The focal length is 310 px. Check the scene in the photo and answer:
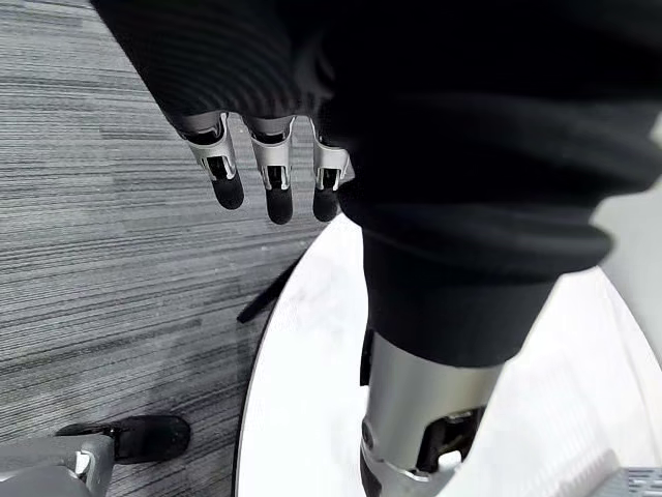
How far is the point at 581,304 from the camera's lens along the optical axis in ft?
1.764

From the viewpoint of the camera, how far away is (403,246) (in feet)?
0.186

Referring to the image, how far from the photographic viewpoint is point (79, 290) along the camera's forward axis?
0.564 metres

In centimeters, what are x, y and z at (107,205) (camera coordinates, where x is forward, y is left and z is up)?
(63.0, 46.7, 10.7)

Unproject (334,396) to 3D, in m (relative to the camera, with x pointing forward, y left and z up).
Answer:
(0.287, 0.005, -0.126)

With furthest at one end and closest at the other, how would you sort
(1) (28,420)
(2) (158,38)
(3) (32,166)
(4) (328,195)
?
(3) (32,166) > (1) (28,420) > (4) (328,195) > (2) (158,38)

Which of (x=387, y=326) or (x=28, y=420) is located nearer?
(x=387, y=326)

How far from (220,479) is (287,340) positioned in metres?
0.458

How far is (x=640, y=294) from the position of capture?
629 millimetres

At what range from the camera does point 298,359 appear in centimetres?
28.3

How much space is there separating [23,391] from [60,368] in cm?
5.5

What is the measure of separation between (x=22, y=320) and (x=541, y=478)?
794mm

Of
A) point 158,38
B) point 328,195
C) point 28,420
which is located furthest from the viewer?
point 28,420

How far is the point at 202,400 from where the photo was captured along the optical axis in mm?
588

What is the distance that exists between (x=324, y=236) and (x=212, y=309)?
1.362 ft

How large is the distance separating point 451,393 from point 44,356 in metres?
0.690

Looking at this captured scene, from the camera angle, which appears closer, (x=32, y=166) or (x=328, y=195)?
(x=328, y=195)

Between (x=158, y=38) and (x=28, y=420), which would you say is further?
(x=28, y=420)

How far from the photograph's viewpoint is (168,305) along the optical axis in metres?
0.615

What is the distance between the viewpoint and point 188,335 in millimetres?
613

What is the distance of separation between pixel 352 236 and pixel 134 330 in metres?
0.478

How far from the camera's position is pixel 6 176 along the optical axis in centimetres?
57.4

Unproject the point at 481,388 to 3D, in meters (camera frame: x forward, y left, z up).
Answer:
(0.066, -0.030, -0.027)
